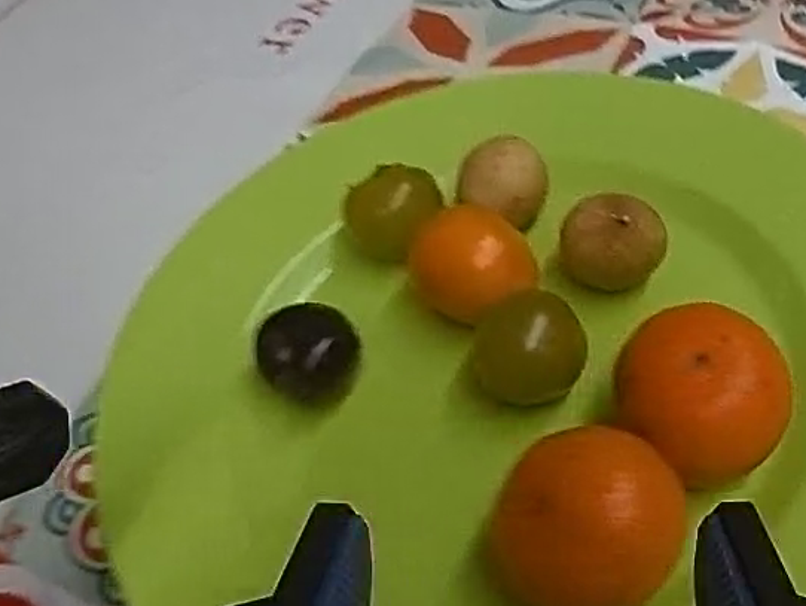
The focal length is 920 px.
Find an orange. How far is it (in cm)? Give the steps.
Position in the image: (588, 523)
Opposite edges: (504, 481), (671, 574)
Apparent span = sqrt((671 - 504)^2 + (574 - 481)^2) = 191 px
True span: about 3.8 cm
Distance from the camera = focal length * true span / apparent span = 920 * 3.8 / 191 = 18.3 cm
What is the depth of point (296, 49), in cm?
36.6
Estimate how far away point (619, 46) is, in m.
0.340
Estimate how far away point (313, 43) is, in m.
0.368
